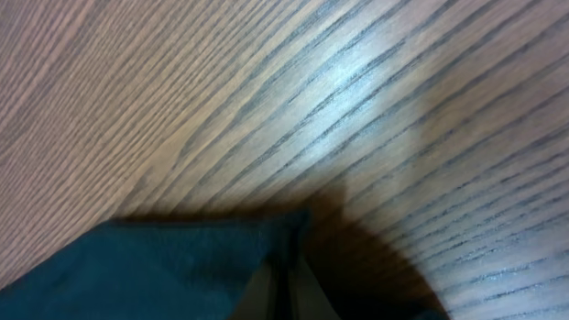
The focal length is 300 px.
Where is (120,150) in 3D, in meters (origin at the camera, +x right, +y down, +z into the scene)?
(-0.098, -0.005, 0.176)

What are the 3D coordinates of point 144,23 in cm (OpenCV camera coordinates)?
(-7.2, -7.0, 15.1)

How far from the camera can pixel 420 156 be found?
12.0cm

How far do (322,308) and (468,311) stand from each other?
103 millimetres

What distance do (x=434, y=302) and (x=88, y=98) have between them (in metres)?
0.21

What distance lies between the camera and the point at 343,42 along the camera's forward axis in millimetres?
121

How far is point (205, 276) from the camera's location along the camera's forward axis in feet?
0.57

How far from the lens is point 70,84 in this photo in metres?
0.18

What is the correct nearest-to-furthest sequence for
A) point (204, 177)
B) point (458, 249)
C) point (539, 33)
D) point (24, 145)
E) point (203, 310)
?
point (539, 33), point (458, 249), point (204, 177), point (203, 310), point (24, 145)

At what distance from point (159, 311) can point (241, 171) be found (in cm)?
12.1

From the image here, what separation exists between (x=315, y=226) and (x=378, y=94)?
0.07 metres

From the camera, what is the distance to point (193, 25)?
0.14m

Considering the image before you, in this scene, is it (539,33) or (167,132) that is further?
(167,132)

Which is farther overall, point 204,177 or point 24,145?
point 24,145

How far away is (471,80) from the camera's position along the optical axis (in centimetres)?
10.9

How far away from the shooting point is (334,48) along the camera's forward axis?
0.403ft

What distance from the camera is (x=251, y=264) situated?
0.16 metres

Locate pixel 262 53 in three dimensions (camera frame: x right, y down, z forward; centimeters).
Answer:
(-1.0, -4.8, 13.4)

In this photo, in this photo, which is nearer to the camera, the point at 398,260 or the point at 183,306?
the point at 398,260

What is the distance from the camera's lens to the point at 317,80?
0.13 metres

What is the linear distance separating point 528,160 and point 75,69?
23.0 cm

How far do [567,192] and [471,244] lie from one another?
0.121ft

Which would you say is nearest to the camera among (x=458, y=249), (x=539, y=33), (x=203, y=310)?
(x=539, y=33)
